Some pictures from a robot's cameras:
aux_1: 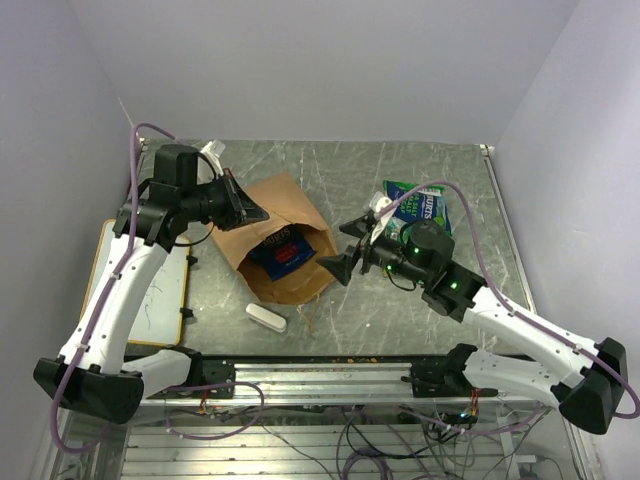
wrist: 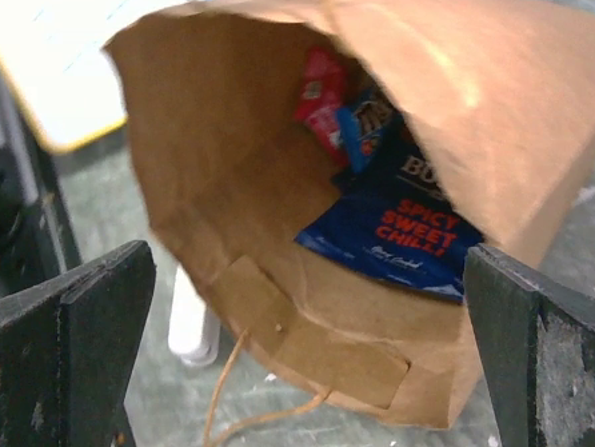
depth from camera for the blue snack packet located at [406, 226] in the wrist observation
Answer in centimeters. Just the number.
41.7
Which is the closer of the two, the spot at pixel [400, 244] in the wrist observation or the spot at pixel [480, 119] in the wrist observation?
spot at pixel [480, 119] in the wrist observation
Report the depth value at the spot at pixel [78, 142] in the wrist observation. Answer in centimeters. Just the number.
51.5
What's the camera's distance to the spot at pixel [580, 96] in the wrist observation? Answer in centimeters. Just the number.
27.5
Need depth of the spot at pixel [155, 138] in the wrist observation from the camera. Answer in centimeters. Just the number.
33.1
